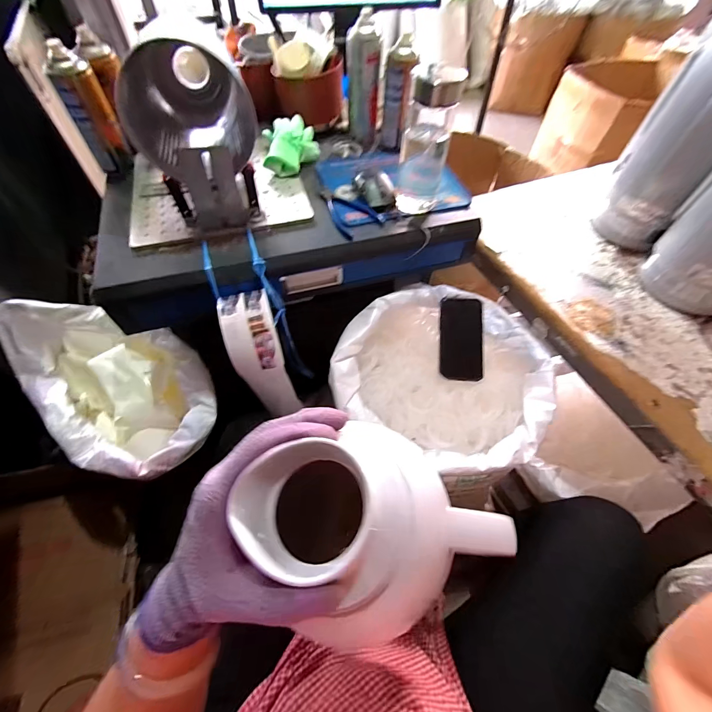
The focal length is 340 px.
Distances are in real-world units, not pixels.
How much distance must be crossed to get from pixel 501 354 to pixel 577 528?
298 mm

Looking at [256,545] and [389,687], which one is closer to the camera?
[256,545]

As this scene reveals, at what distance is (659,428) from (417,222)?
476 millimetres

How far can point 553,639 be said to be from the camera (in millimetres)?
458

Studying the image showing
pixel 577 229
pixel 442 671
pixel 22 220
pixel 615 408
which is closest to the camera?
pixel 442 671

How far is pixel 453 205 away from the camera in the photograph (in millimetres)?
623

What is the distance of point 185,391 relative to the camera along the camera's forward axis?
2.310 ft

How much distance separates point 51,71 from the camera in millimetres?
506

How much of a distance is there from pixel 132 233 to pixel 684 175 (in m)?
0.894

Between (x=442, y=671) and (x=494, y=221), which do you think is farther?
(x=494, y=221)

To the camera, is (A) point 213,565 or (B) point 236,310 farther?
(B) point 236,310

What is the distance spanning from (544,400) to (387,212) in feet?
1.384

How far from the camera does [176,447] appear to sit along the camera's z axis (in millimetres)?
638

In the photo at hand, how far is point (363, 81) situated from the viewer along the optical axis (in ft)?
2.134

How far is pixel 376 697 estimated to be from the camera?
1.193 ft

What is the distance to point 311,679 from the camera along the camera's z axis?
384mm

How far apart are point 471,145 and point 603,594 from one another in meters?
1.385

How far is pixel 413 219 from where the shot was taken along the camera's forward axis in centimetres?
59.6

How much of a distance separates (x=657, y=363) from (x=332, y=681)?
0.631 meters

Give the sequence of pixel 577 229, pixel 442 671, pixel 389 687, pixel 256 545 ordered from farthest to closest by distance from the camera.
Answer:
1. pixel 577 229
2. pixel 442 671
3. pixel 389 687
4. pixel 256 545

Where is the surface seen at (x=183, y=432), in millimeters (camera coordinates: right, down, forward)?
(-336, 149, 656)

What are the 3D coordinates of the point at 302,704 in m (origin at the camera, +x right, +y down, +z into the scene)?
(-0.057, 0.372, 0.359)

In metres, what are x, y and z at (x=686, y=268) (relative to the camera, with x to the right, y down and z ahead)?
(0.548, -0.146, 0.558)
